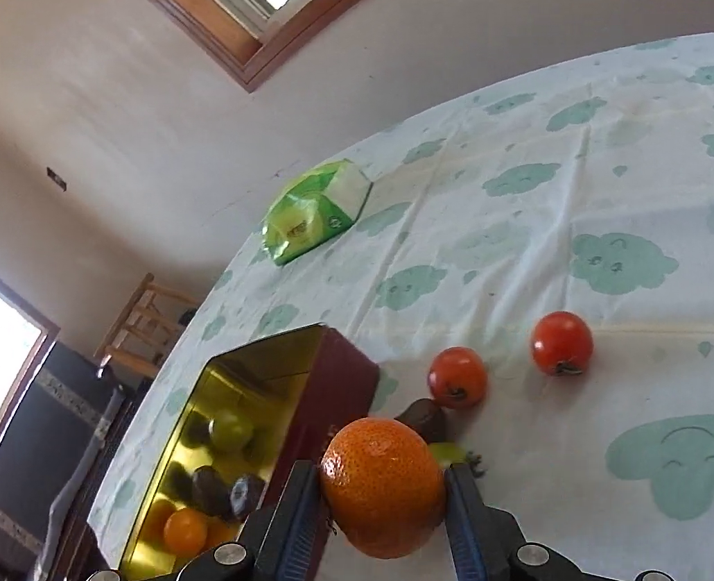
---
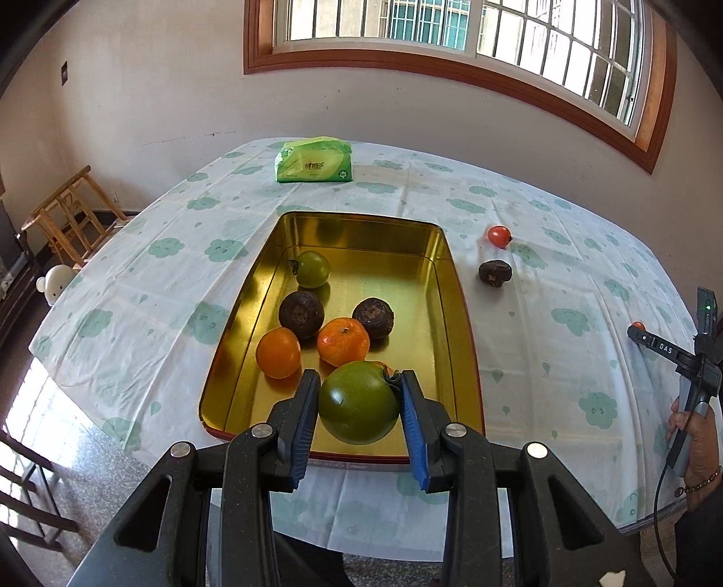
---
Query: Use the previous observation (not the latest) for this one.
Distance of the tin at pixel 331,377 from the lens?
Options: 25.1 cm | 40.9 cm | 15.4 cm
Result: 25.1 cm
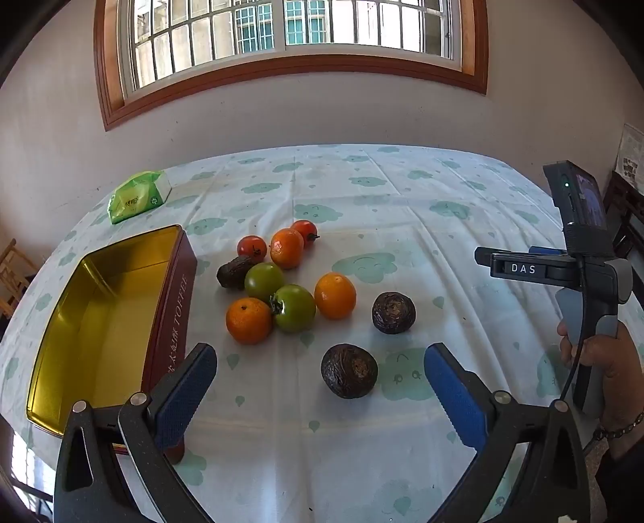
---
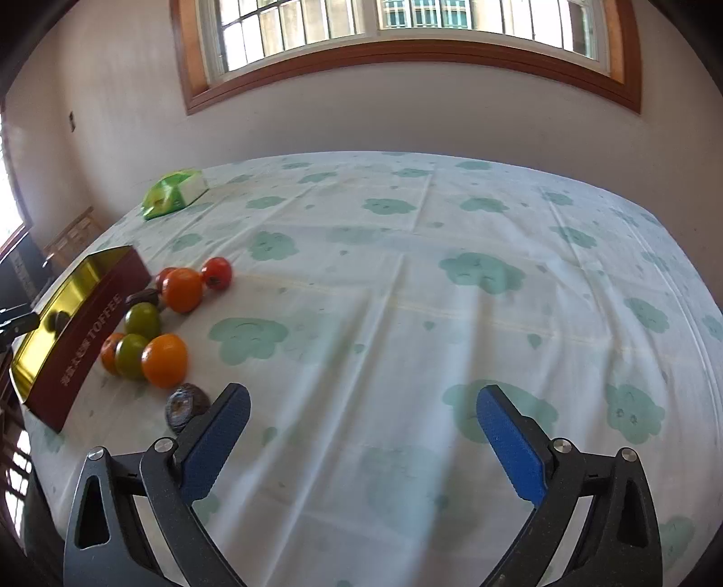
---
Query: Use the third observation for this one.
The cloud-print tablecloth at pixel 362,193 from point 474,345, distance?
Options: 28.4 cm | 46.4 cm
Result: 28.4 cm
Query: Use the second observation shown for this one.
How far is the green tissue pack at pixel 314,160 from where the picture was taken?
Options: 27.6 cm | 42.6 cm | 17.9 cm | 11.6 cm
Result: 42.6 cm
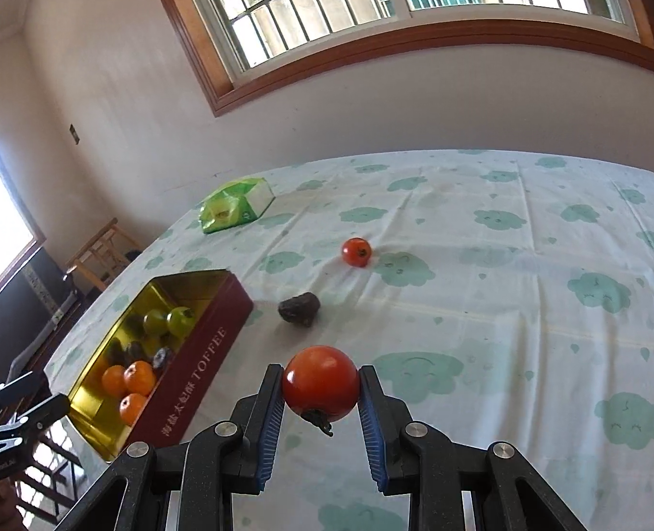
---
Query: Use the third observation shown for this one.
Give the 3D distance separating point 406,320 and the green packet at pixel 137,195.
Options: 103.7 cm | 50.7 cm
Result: 50.7 cm
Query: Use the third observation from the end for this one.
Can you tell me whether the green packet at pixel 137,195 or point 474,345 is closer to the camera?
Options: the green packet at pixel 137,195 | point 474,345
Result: point 474,345
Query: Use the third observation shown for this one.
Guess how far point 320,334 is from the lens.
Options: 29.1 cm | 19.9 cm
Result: 19.9 cm
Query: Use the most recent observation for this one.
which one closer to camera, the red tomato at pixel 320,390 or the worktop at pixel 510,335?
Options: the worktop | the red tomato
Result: the red tomato
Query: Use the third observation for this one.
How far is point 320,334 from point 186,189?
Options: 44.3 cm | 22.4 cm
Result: 44.3 cm
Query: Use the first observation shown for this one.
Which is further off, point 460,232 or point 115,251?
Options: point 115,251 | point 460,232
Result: point 115,251
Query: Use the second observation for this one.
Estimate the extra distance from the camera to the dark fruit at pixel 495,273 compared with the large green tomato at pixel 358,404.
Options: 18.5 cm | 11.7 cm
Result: 18.5 cm
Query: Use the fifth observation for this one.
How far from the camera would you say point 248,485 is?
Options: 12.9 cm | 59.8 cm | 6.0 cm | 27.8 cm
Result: 6.0 cm
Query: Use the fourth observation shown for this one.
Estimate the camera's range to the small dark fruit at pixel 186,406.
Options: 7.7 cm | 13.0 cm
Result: 13.0 cm
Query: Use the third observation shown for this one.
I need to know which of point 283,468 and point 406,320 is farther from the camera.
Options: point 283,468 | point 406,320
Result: point 406,320
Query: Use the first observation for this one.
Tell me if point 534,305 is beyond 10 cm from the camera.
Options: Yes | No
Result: Yes
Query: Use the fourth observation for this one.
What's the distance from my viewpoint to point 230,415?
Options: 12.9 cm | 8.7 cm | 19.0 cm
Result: 8.7 cm
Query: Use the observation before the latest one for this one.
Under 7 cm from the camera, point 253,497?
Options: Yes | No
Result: No
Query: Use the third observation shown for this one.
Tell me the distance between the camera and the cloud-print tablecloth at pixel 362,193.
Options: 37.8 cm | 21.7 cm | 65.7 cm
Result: 37.8 cm
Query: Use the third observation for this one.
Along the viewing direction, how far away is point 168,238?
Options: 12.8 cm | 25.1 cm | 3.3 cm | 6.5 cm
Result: 25.1 cm
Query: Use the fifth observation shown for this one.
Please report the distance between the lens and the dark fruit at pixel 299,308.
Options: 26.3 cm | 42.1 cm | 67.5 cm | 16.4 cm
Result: 26.3 cm
